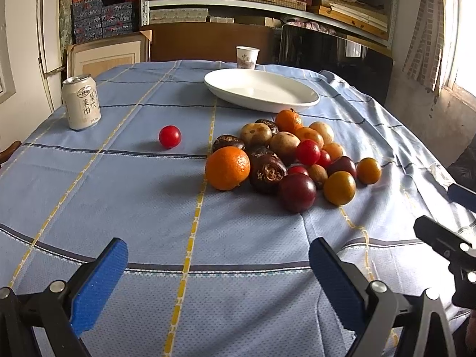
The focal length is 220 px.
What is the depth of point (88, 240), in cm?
17.2
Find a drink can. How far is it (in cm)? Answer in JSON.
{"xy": [79, 90], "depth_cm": 28.9}
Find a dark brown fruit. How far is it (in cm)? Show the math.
Position in the image: (225, 140)
Edge pixels: (213, 144), (242, 141)
Span in pixels = √((242 - 213)² + (144 - 141)²) = 29 px
True span ≈ 3.8 cm
Distance = focal length · true span / span in pixels = 220 · 3.8 / 29 = 28.8 cm
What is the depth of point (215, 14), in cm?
123.2
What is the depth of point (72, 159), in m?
0.266
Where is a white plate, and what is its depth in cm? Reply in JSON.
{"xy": [257, 90], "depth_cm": 50.0}
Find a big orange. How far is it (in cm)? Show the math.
Position in the image: (227, 168)
Edge pixels: (207, 180), (247, 155)
Span in pixels = √((247 - 207)² + (180 - 155)²) = 47 px
True span ≈ 4.7 cm
Distance = focal length · true span / span in pixels = 220 · 4.7 / 47 = 22.0 cm
